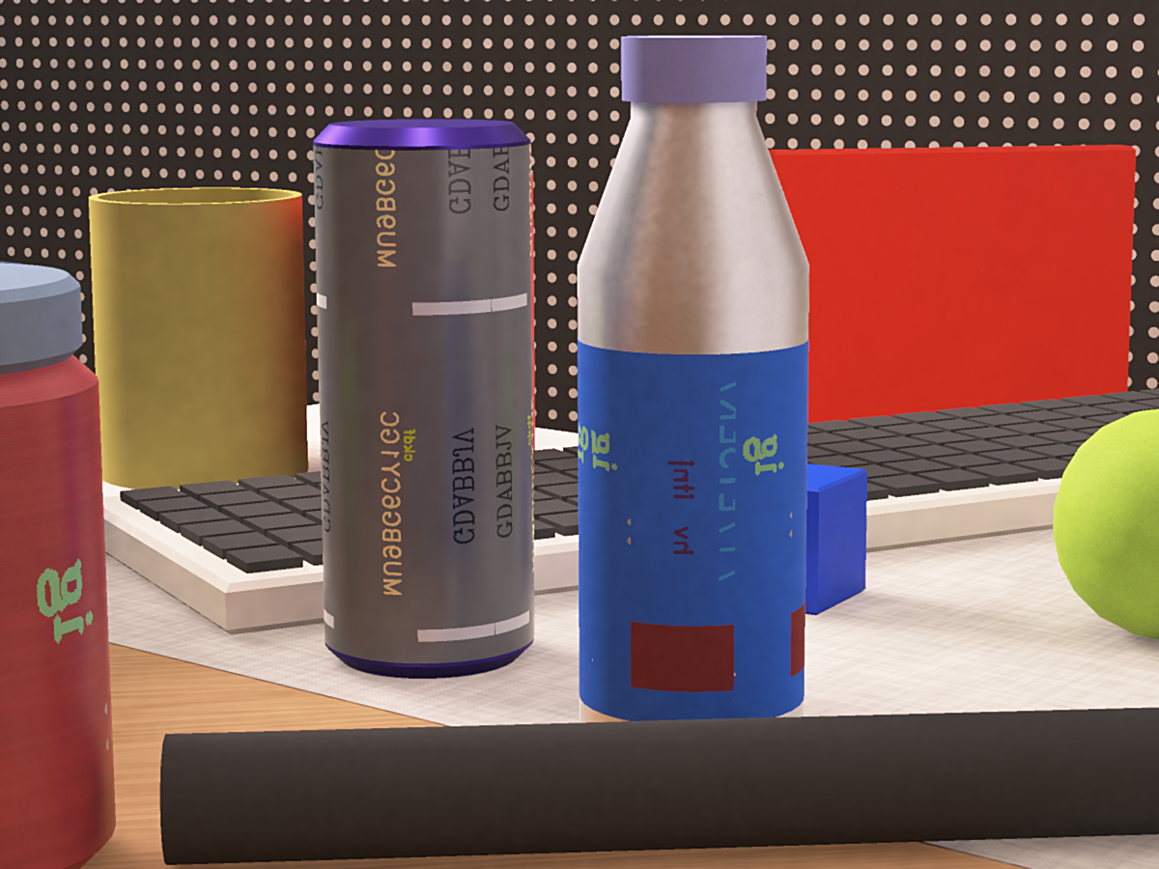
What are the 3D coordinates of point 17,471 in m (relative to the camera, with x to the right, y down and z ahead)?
(-0.100, 0.007, 0.434)

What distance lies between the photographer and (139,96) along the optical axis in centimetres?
482.4

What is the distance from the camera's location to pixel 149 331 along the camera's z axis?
2.692ft

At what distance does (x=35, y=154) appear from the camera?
16.254 ft

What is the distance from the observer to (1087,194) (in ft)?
9.254

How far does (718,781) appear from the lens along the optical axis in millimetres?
463

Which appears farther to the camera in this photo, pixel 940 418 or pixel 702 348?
pixel 940 418

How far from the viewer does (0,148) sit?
196.42 inches

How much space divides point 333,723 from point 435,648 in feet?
0.131

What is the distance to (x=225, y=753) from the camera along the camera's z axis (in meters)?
0.460

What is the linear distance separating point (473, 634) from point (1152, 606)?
17.0 cm

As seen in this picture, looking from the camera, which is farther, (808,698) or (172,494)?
(172,494)

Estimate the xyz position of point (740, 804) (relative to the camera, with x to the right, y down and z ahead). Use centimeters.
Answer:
(3.0, 7.0, 46.3)

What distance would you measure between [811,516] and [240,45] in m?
4.186

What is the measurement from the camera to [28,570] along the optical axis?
17.24 inches

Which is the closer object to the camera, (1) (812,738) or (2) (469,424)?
(1) (812,738)

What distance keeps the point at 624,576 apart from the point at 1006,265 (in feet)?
7.790

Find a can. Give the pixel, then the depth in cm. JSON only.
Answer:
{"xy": [425, 394], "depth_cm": 58.2}
